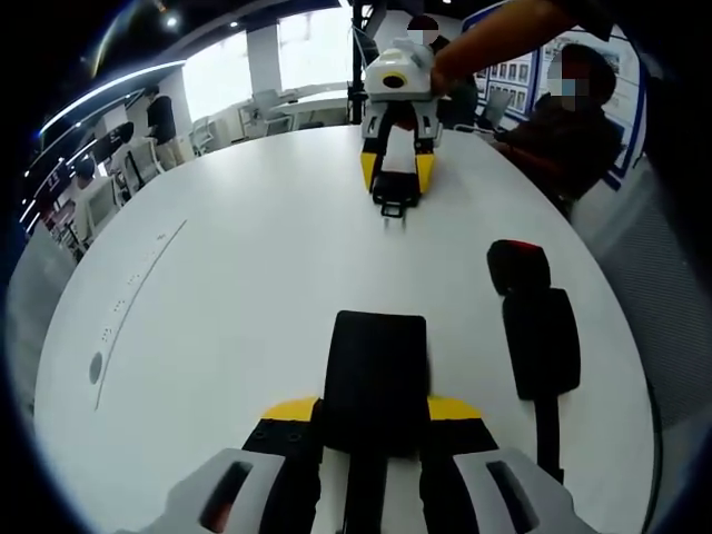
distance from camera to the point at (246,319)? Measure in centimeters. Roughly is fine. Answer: Roughly 16 centimeters.
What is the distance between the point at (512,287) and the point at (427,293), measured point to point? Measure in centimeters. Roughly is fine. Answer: Roughly 7 centimeters.
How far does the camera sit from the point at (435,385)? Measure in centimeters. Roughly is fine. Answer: Roughly 13 centimeters.
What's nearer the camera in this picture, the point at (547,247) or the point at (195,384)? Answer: The point at (195,384).
